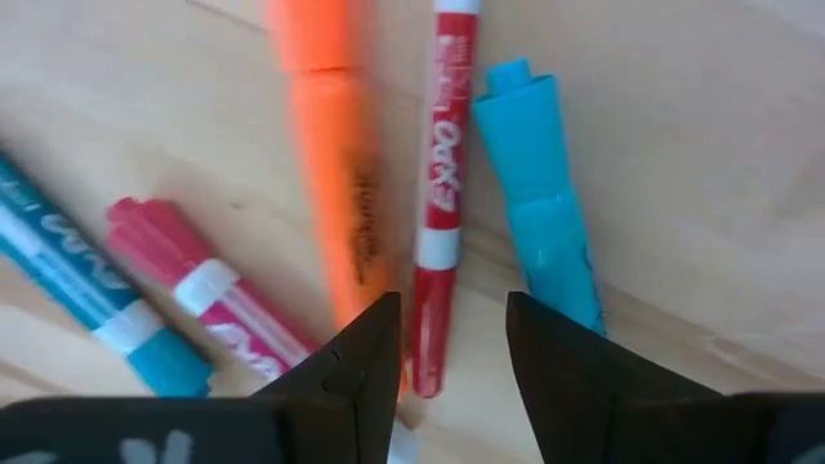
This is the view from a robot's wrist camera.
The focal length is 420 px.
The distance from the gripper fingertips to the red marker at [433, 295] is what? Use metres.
About 0.006 metres from the red marker at [433, 295].

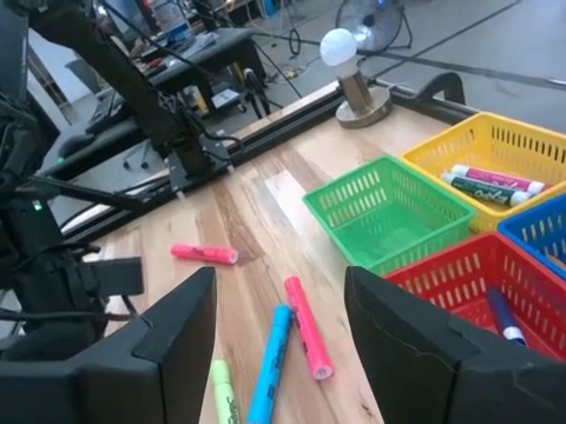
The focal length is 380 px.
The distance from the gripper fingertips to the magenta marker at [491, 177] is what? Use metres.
About 0.383 metres from the magenta marker at [491, 177].

